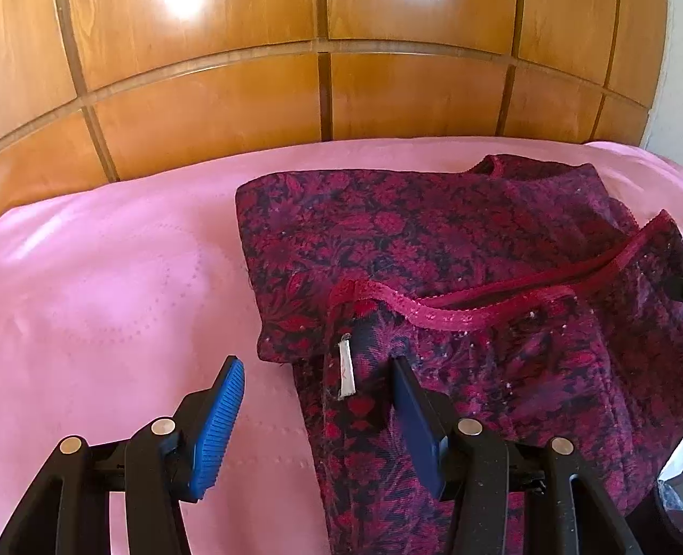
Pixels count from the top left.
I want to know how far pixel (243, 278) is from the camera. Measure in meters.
0.256 m
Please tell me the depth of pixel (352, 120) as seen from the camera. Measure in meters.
0.501 m
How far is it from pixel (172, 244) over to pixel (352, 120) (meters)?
0.362 m
